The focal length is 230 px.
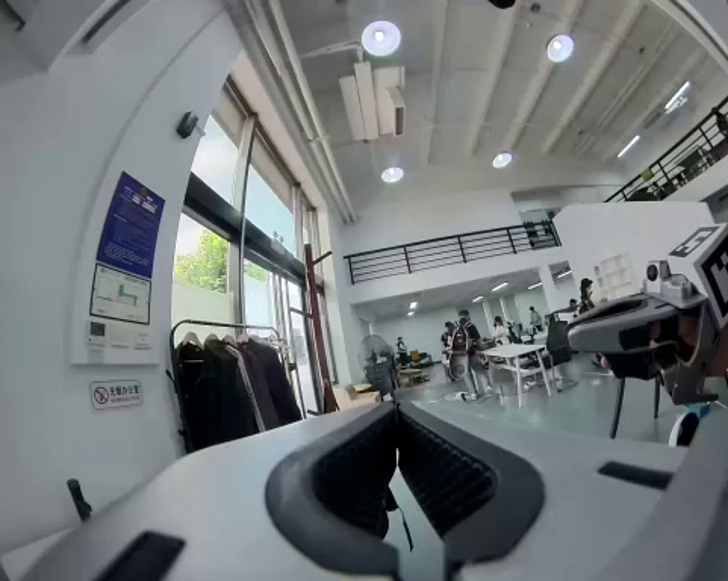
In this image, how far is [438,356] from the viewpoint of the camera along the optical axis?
19.296 feet

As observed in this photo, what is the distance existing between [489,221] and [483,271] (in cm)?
144.8

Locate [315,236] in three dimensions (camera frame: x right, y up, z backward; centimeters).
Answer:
(-109.0, 119.9, -502.3)

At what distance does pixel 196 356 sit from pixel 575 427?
9.913ft

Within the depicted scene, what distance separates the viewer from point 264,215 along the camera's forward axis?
116.08 inches

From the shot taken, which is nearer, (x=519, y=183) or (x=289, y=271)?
(x=289, y=271)

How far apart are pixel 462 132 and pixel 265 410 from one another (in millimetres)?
6729

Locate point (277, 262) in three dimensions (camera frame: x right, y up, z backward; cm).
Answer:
(-112.4, 36.4, -290.4)

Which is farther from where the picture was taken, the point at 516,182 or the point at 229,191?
the point at 516,182

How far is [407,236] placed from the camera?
580.9 cm

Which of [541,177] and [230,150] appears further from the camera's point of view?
[541,177]

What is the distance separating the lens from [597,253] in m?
3.73

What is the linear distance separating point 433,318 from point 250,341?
536.5 cm

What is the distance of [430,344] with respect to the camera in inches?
235.27

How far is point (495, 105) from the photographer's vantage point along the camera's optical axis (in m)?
4.01

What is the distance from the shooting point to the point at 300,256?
392.1 centimetres

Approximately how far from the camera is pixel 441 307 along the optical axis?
6165 millimetres

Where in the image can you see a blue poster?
(126, 244)
